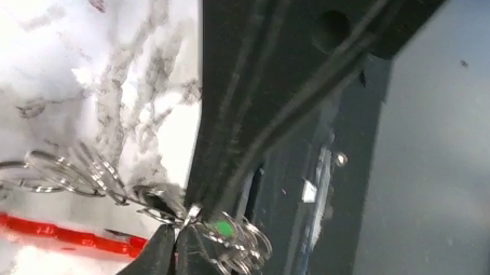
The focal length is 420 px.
The forward offset of the red curved grip from the gripper's fingertips along the gripper's pointing direction is 0.034 meters.
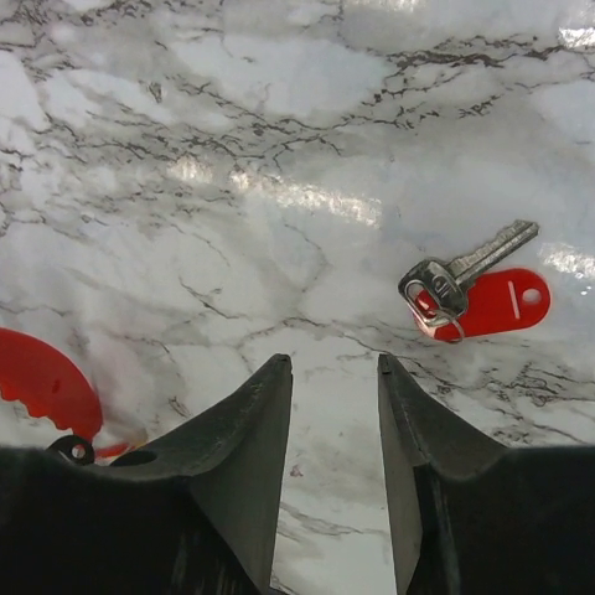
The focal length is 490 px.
The forward offset of the red tag @ (507, 300) from the gripper's fingertips along the gripper's pointing direction is 0.031 meters.
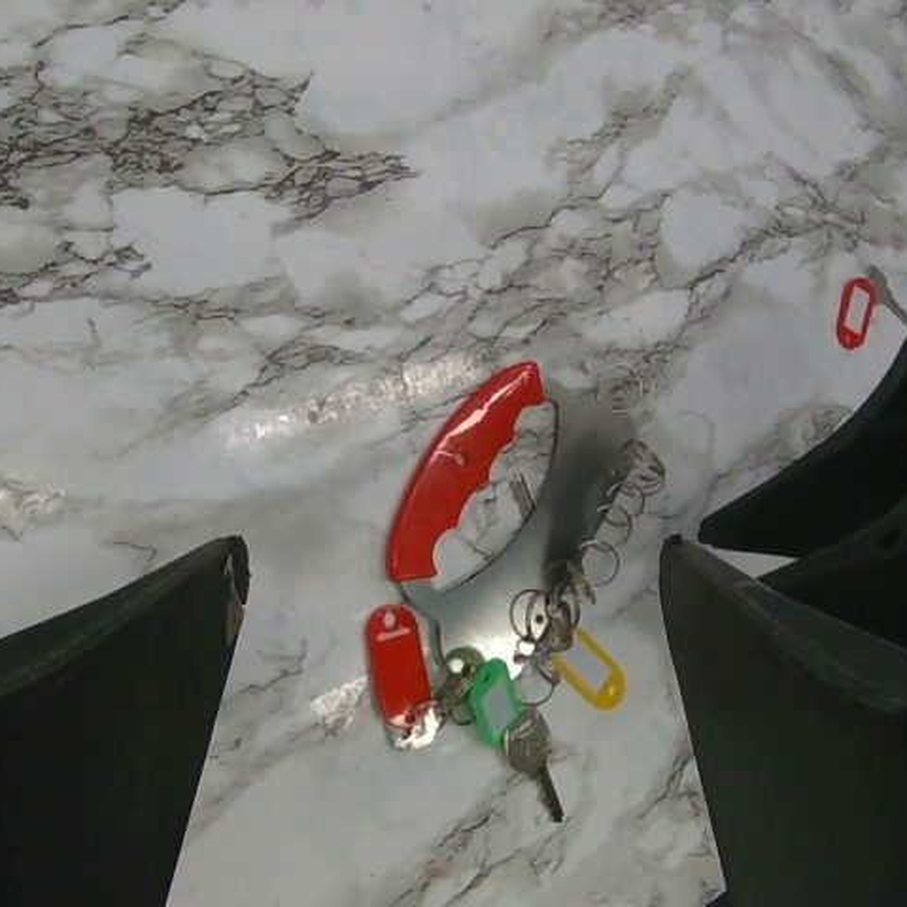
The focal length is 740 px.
The forward offset of the red curved grip @ (458, 463) from the gripper's fingertips along the gripper's pointing direction is 0.123 meters.
